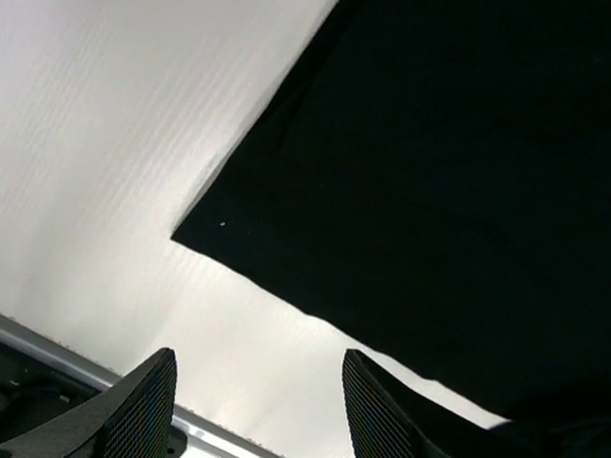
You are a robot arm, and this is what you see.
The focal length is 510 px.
The Euclidean distance from the gripper fingertips to the black cloth at 456,183 is 20 centimeters.
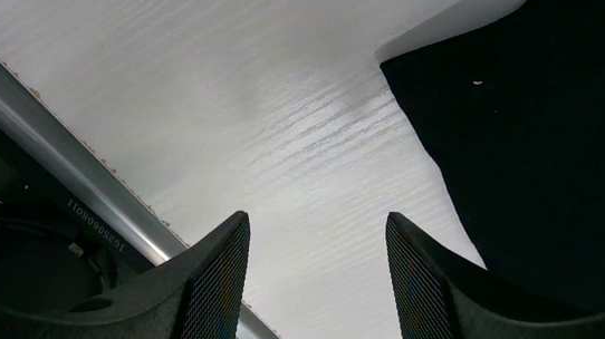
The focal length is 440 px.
The Euclidean distance from the gripper fingertips to the black cloth at 544,110 is 10 centimeters.
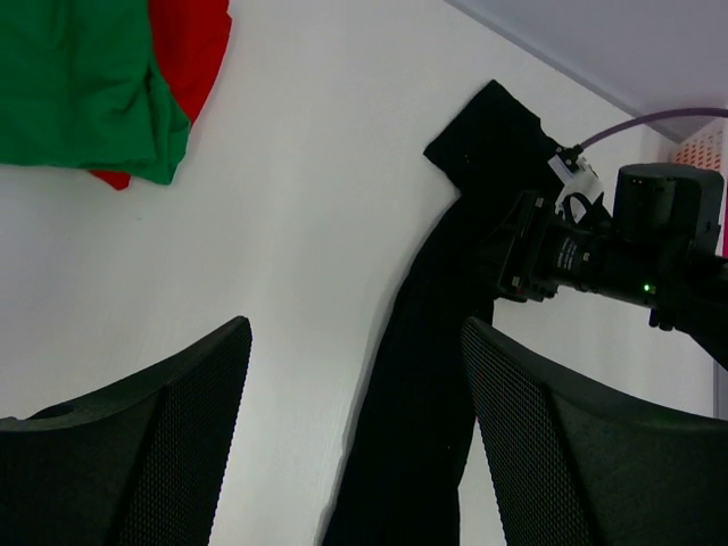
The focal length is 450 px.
The Euclidean distance from the gripper fingertips to the green cloth t-shirt at 87,102 is 32 centimeters.
